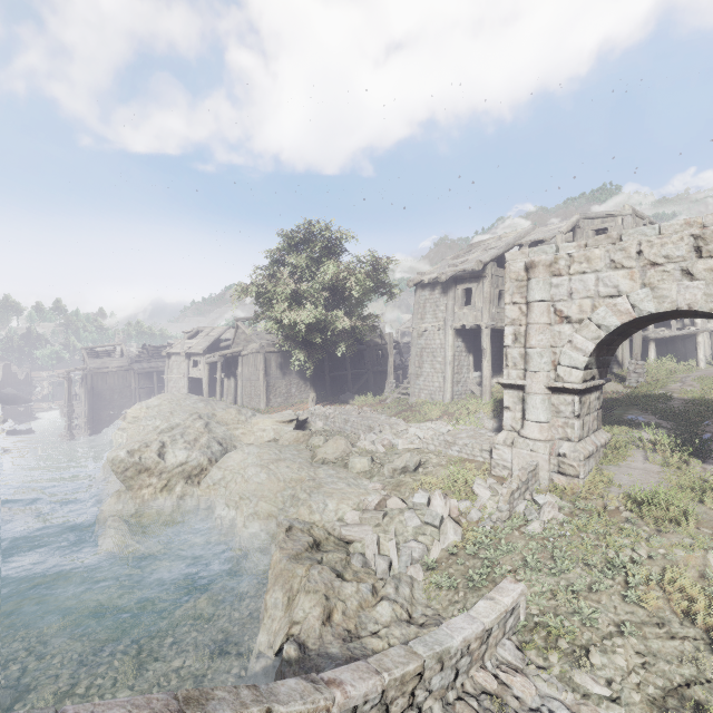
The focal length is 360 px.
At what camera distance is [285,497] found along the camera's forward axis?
11.7 metres

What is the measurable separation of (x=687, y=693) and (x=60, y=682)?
1035 centimetres

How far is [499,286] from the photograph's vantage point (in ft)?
62.5

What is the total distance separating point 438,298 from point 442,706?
1880 centimetres

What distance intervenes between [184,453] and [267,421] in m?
4.66

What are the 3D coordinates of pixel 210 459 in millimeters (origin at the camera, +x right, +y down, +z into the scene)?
(-6097, 4289, 14836)

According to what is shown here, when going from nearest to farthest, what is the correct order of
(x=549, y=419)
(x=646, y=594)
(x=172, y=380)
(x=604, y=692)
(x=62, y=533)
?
(x=604, y=692), (x=646, y=594), (x=549, y=419), (x=62, y=533), (x=172, y=380)

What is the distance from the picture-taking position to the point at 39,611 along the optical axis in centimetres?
949

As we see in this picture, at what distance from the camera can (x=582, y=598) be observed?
6.16m

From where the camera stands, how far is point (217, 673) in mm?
6672

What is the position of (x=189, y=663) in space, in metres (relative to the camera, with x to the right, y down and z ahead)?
(-3.24, 5.97, 6.94)

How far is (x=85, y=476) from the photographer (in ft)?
72.6

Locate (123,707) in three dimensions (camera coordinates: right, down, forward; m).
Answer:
(-1.52, 2.30, 2.33)

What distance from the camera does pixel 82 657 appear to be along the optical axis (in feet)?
24.2

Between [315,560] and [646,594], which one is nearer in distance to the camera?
[646,594]

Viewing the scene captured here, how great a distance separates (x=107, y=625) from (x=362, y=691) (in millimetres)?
9000

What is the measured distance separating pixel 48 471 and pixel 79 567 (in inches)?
637

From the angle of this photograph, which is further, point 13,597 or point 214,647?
point 13,597

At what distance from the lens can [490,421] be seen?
14.2 metres

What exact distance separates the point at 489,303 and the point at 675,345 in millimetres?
16642

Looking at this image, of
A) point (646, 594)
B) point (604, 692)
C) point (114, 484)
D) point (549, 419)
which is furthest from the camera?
point (114, 484)

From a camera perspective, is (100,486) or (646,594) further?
(100,486)

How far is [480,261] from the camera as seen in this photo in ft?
59.3
